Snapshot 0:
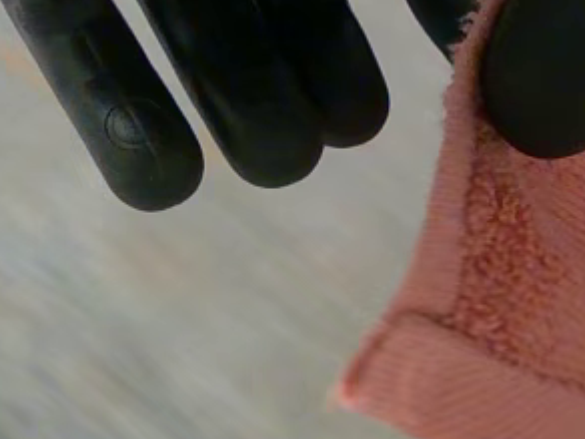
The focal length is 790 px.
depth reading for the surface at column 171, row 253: 22.4in
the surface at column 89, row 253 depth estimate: 22.7in
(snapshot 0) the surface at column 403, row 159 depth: 21.5in
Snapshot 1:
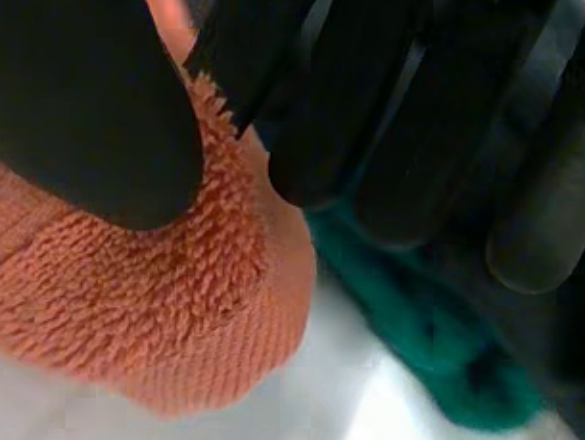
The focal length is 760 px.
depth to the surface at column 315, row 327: 8.6in
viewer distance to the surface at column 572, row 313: 7.4in
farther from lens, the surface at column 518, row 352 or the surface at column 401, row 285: the surface at column 401, row 285
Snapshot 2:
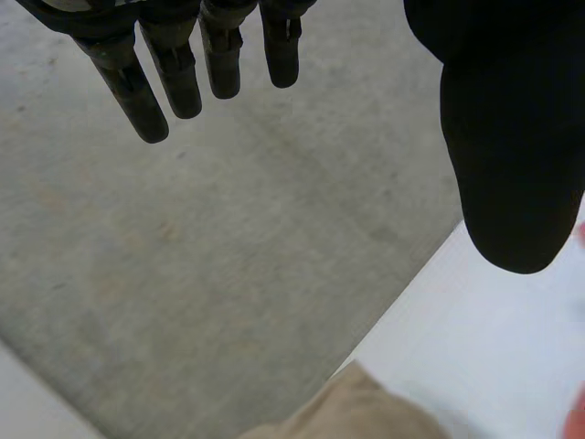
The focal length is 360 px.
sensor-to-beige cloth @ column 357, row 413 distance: 13.5in
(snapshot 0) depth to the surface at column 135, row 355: 22.4in
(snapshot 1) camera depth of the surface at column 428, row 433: 8.9in
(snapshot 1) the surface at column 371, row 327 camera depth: 9.3in
